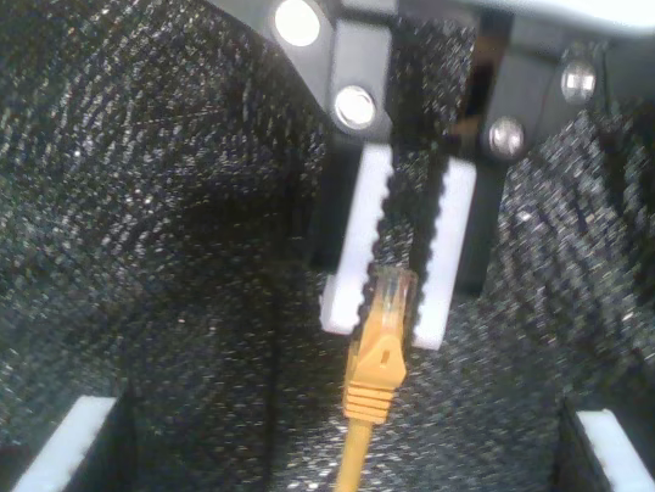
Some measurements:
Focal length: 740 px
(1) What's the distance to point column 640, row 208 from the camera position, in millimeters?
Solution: ~483 mm
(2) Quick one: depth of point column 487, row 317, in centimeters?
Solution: ~47.5 cm
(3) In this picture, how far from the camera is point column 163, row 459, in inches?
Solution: ~18.1 in
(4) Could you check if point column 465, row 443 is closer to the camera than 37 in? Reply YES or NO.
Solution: YES
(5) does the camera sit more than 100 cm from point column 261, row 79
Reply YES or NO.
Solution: NO
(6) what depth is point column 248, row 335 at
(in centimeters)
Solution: ~46.9 cm
